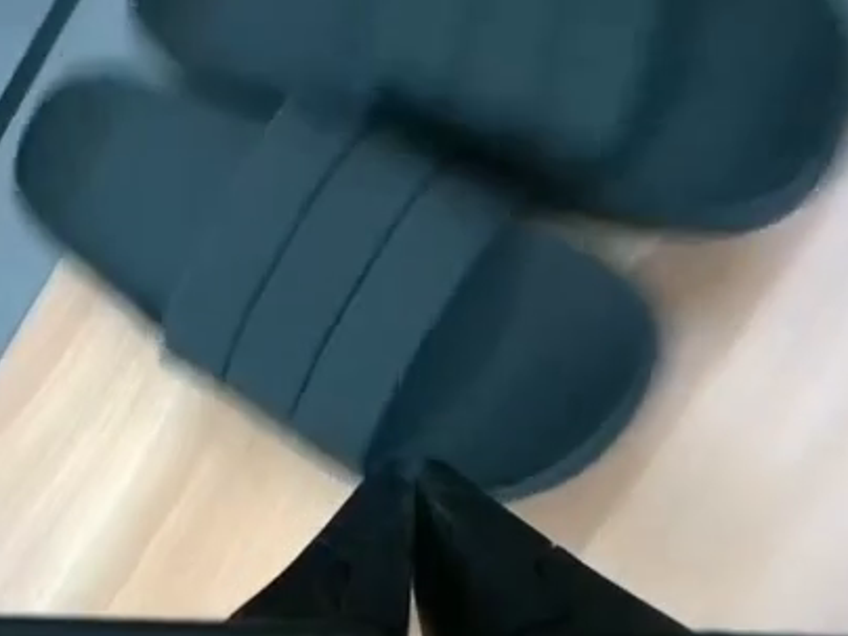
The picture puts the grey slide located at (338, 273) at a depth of 191mm.
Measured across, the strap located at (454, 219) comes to 23mm.
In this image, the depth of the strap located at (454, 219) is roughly 186mm.
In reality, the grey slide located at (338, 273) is 87mm wide.
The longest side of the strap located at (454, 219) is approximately 86mm.
